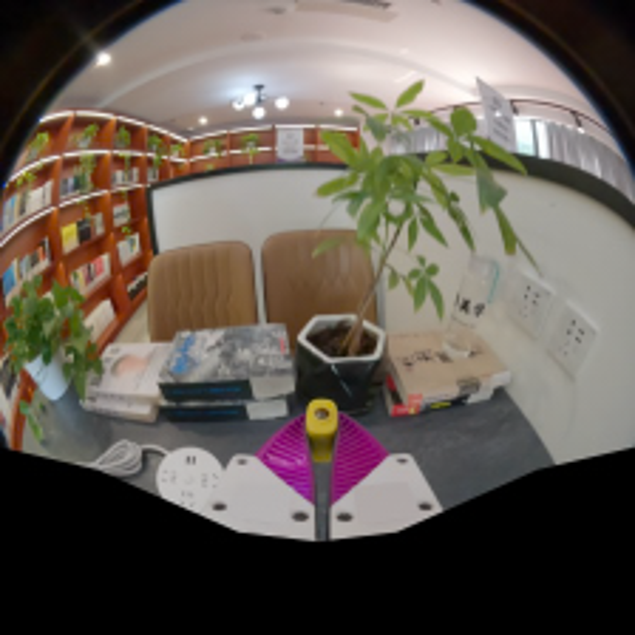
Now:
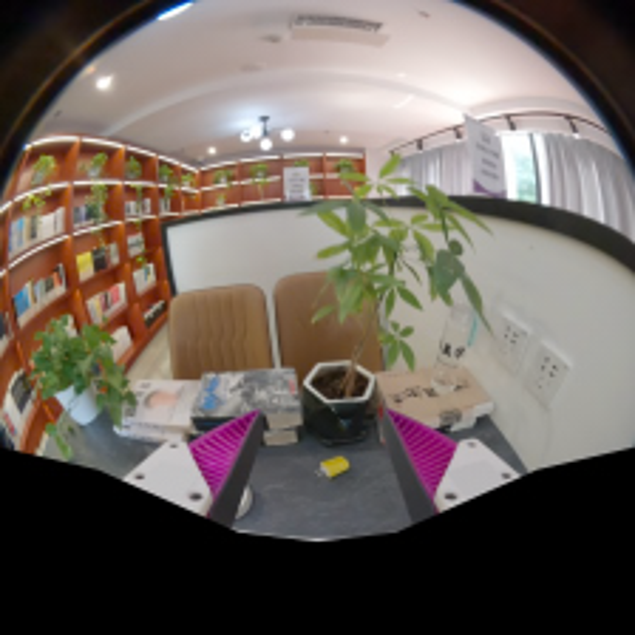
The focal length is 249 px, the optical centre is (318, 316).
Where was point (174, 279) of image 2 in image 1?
[157, 242]
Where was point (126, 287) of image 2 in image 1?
[109, 258]
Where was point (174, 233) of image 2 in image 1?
[159, 195]
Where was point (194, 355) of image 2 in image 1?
[173, 320]
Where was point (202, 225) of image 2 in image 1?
[188, 185]
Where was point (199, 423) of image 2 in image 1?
[169, 391]
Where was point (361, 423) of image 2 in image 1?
[367, 392]
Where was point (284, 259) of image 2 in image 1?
[274, 220]
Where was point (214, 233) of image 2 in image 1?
[200, 194]
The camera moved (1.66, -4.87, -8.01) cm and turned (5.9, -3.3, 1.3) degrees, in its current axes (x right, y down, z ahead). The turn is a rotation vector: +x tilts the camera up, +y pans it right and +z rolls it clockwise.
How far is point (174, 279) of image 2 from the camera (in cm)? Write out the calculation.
Match in image 1: (157, 242)
Lens distortion: too large to triangulate
Estimated depth ~ 134.8 cm
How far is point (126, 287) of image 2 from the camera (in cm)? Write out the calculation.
Match in image 1: (109, 258)
Lens distortion: too large to triangulate
Estimated depth ~ 201.4 cm
